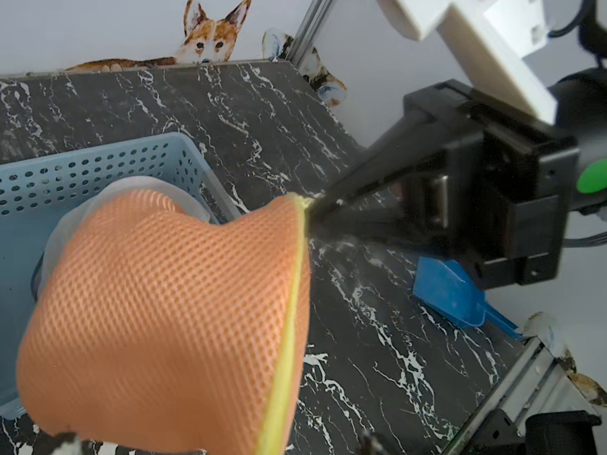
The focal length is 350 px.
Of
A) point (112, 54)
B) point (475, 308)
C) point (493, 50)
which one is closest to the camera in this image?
point (493, 50)

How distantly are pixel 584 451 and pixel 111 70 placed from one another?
30.04 inches

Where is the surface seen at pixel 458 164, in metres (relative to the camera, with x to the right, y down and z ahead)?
(0.070, -0.027, 0.191)

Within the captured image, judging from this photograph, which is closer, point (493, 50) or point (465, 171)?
point (493, 50)

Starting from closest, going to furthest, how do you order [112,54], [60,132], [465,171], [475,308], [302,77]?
[465,171] → [60,132] → [112,54] → [475,308] → [302,77]

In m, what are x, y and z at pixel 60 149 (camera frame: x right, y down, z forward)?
(-0.329, -0.101, 0.424)

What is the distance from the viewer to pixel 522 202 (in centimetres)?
17.7

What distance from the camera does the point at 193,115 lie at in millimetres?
593

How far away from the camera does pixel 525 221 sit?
0.591 ft

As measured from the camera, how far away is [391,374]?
0.511 metres

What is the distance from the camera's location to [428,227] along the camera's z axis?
0.692 ft

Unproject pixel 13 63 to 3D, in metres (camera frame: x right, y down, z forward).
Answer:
(-0.435, -0.235, 0.461)

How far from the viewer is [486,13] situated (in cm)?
16.6

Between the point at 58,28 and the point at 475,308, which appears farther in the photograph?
the point at 475,308

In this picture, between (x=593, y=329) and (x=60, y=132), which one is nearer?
(x=60, y=132)

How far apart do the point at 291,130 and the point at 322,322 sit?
37.0 cm

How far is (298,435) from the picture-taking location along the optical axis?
0.395 meters

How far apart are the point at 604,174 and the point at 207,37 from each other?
67.0cm

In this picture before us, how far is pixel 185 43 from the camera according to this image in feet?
2.165

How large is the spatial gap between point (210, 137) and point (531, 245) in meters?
0.499

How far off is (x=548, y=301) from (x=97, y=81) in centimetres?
82.6

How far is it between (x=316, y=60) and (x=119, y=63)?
1.515ft

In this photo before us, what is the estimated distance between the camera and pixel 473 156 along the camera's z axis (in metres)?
0.191
